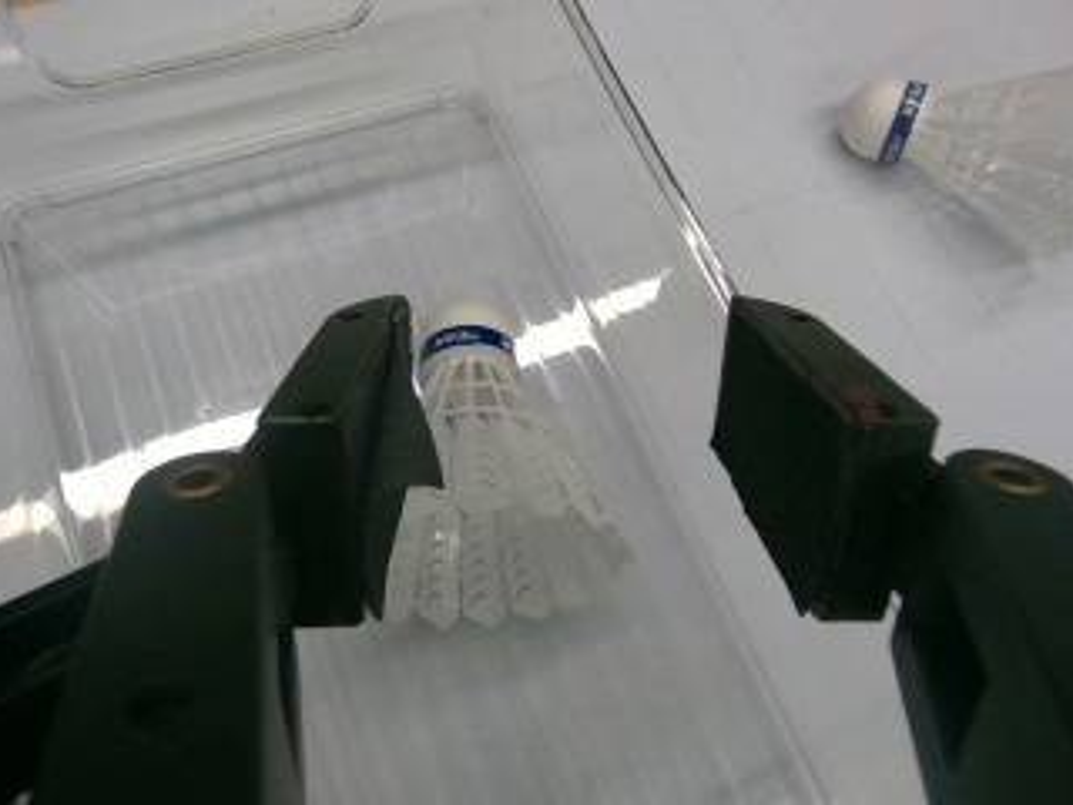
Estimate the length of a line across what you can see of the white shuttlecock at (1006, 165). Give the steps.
Physical span ≈ 6.5 cm
Edge pixels: (999, 84), (1013, 241)
Span in pixels = sqrt((1013 - 999)^2 + (241 - 84)^2) = 158 px
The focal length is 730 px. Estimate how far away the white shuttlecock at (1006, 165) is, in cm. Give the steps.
Depth = focal length * physical span / span in pixels = 730 * 6.5 / 158 = 30.0 cm
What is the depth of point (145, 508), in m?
0.071
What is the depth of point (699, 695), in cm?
25.5
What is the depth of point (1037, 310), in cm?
31.6
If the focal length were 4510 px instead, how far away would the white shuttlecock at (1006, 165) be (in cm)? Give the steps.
Depth = focal length * physical span / span in pixels = 4510 * 6.5 / 158 = 185.5 cm
